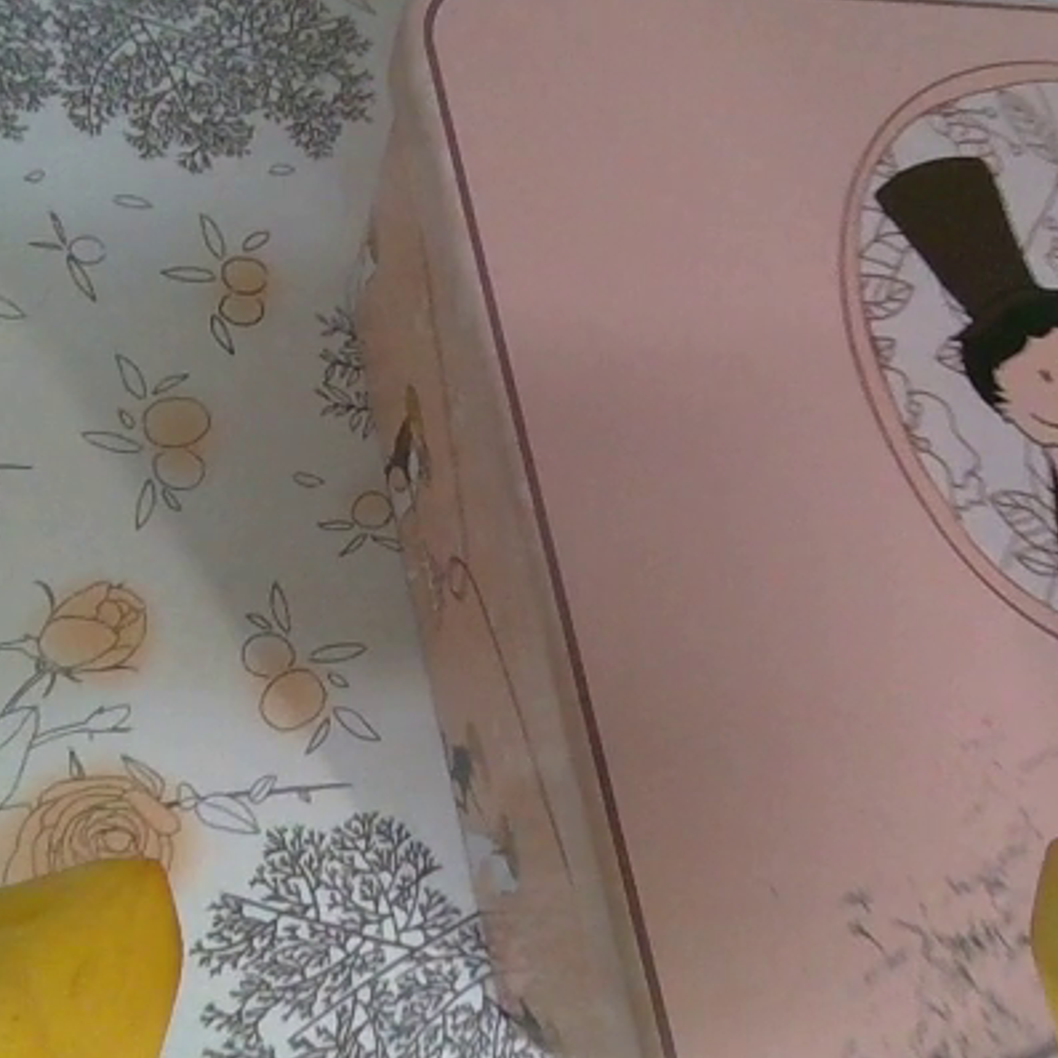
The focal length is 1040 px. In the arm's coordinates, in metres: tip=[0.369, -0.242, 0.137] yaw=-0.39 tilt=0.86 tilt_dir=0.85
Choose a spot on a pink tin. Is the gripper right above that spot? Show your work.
Pink tin: pixel (904, 393)
Spot straight below the gripper: (383, 902)
Offset right in the image ≈ 0.064 m
Offset up in the image ≈ 0.076 m
Image right, in the arm's axes = (cos(yaw), sin(yaw)) = (cos(-0.39), sin(-0.39)) = (0.925, -0.380)
Image up, in the arm's axes = (-sin(yaw), cos(yaw)) = (0.380, 0.925)
Move = offset right * image right + offset up * image up = 0.064 * (0.925, -0.380) + 0.076 * (0.380, 0.925) = (0.088, 0.046) m
Goal = tip + move = (0.369, -0.242) + (0.088, 0.046) = (0.457, -0.196) m
Distance to move = sqrt(0.088^2 + 0.046^2) = 0.099 m
Lined up (within 0.02 m)? 0.099 >= 0.02, so no
